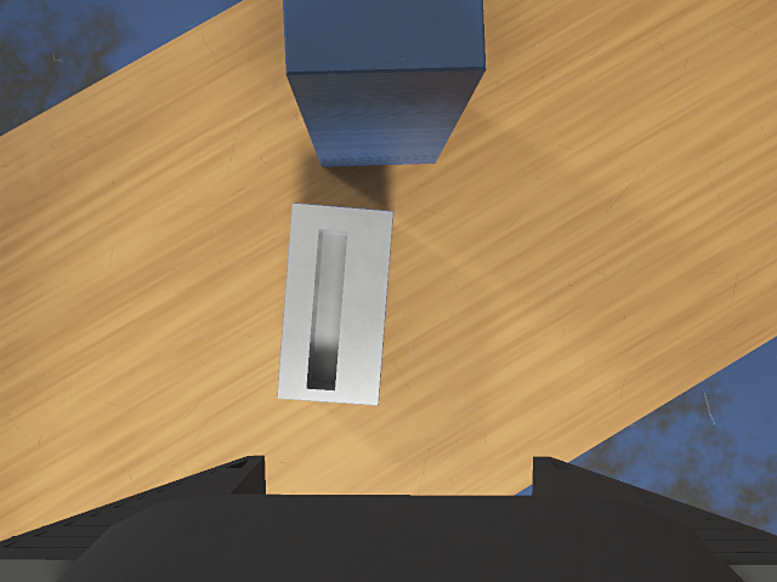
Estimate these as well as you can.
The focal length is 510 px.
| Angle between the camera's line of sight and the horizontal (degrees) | 88° |
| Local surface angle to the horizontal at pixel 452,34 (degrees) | 0° |
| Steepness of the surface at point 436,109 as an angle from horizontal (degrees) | 90° |
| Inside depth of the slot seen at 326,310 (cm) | 2.3 centimetres |
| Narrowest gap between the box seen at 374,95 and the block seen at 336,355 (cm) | 2.7 centimetres |
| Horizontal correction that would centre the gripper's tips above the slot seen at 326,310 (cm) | 4.3 centimetres |
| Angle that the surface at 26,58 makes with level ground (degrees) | 0° |
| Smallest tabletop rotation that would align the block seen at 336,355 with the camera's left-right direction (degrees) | 85° |
